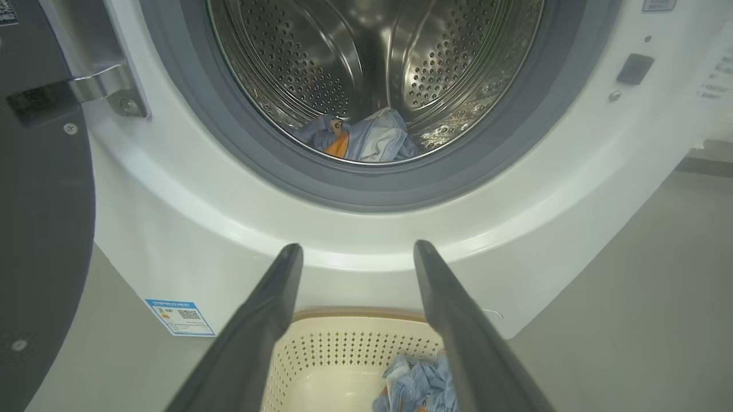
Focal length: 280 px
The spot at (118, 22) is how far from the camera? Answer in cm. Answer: 17.2 centimetres
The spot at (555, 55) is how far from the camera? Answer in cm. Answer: 20.8 centimetres
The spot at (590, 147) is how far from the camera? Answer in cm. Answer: 25.1 centimetres
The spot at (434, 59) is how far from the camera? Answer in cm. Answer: 49.0 centimetres
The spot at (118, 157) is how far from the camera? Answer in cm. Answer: 22.9 centimetres
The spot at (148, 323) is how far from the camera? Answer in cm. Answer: 47.0 centimetres
